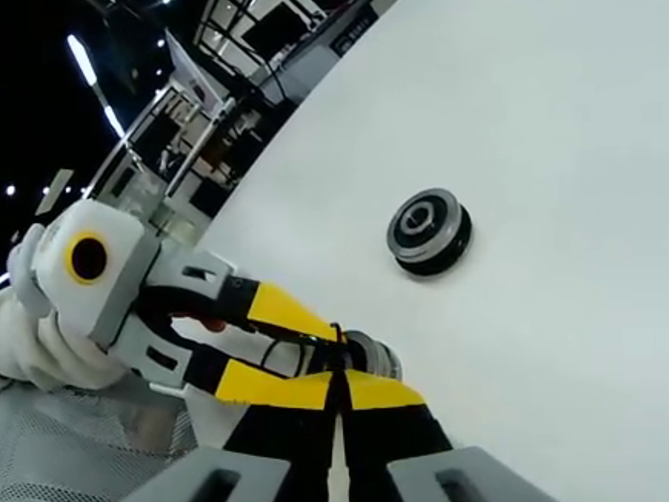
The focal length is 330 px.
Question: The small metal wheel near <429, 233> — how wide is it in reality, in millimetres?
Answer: 40 mm.

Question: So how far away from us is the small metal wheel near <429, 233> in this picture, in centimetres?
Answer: 14.2 cm.

